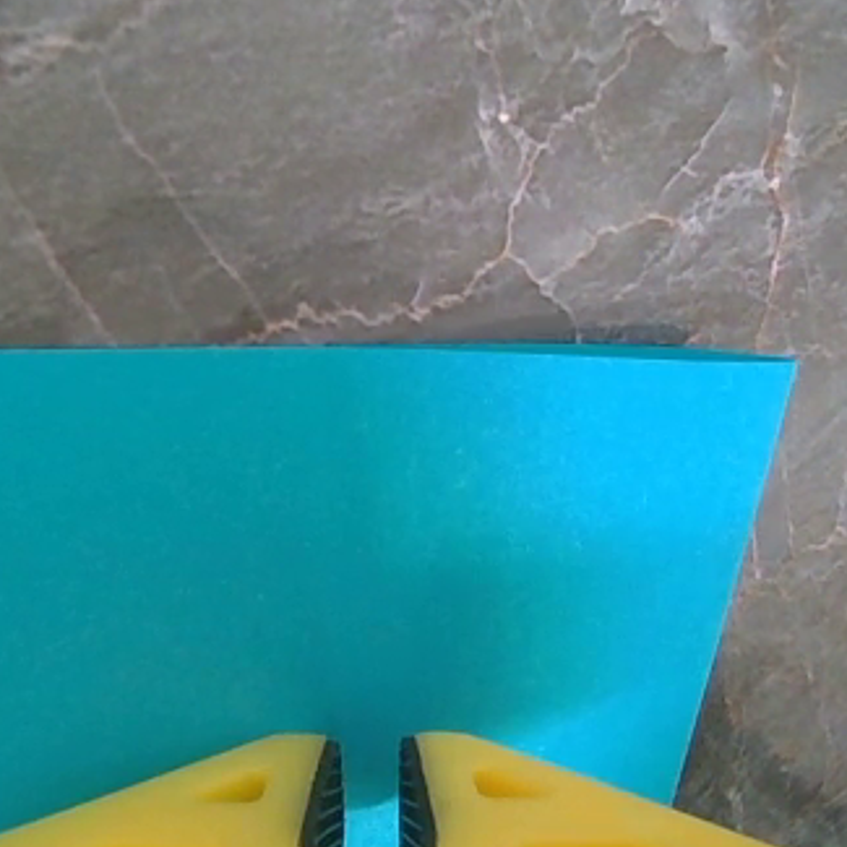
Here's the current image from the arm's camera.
[INFO] lateral move to align with the paper located at 186,577: 0.6 inches left
[INFO] Wrist image vertical direction from the tool axis for the paper located at 186,577: Up
